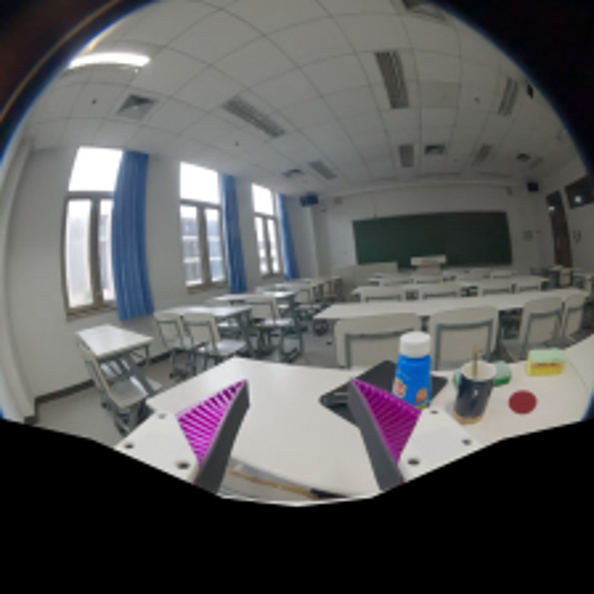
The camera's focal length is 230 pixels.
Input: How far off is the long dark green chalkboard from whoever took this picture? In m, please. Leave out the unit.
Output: 5.4
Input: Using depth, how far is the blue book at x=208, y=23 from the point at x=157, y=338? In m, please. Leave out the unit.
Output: blue book not found
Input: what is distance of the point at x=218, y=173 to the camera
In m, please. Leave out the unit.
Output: 4.1
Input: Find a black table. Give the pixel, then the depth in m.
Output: no black table in this image
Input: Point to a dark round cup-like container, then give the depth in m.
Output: x=473, y=391, 0.3 metres
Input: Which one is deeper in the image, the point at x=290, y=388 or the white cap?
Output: point at x=290, y=388
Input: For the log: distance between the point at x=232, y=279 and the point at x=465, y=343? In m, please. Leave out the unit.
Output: 4.0
